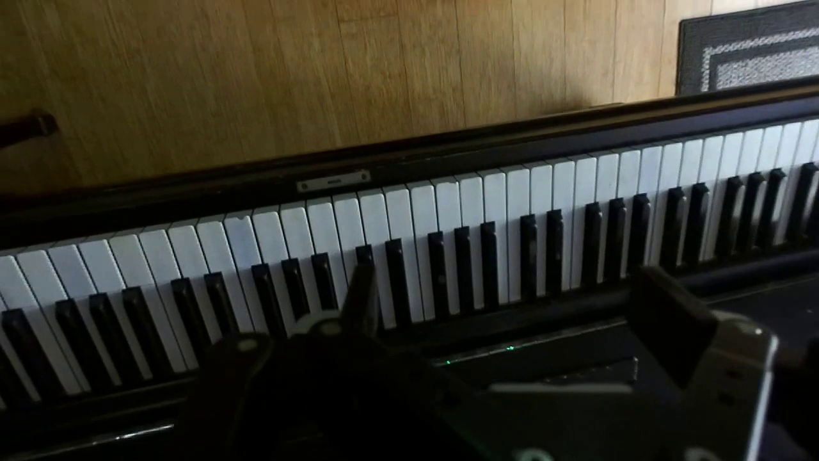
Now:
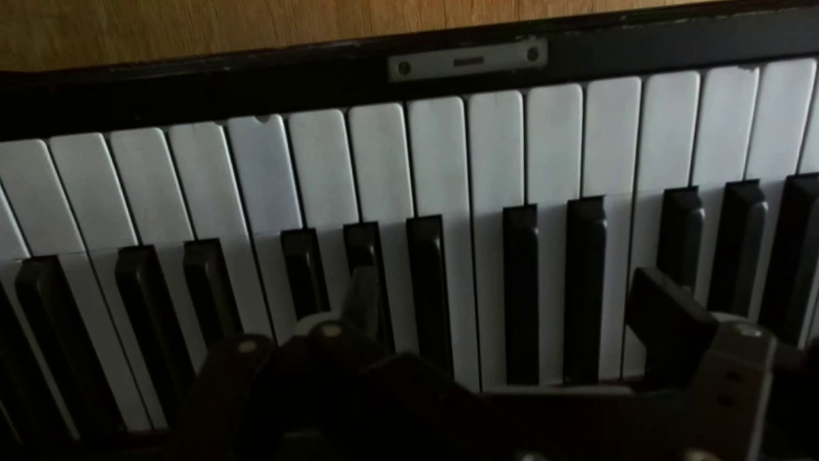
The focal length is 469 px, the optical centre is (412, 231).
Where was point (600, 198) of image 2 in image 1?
[399, 239]
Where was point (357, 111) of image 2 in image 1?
[284, 210]
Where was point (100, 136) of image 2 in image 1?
[163, 230]
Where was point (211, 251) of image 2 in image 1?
[218, 278]
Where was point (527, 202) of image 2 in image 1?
[366, 244]
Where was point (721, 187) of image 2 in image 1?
[452, 231]
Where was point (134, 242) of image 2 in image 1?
[179, 277]
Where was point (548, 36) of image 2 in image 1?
[369, 168]
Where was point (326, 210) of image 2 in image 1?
[272, 255]
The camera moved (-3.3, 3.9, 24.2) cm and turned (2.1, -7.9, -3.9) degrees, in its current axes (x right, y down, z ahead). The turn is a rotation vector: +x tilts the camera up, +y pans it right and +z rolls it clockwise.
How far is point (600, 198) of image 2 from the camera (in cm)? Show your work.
In image 1: (399, 239)
Lens distortion: small
Without the rotation = (399, 239) rotated by (-2.1, 7.9, 3.9) degrees = (463, 258)
Shift in x = 463 - 600 = -137 px
Pixels from centre = 463 - 412 = 51 px
Depth = (focal length * move right - pixels from centre * move ahead) / shift = (469 * (-3.3) - 51 * 24.2) / (-137) = (-1547.7 - 1234.2) / (-137) = -2781.9 / (-137) = 20.3 cm
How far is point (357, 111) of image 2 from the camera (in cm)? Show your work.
In image 1: (284, 210)
Lens distortion: small
Without the rotation = (284, 210) rotated by (-2.1, 7.9, 3.9) degrees = (353, 221)
Shift in y = 221 - 111 = 110 px
Pixels from centre = 221 - 231 = -10 px
Depth = (focal length * move down - pixels from centre * move ahead) / shift = (469 * 3.9 - (-10) * 24.2) / 110 = (1829.1 - (-242)) / 110 = 2071.1 / 110 = 18.8 cm
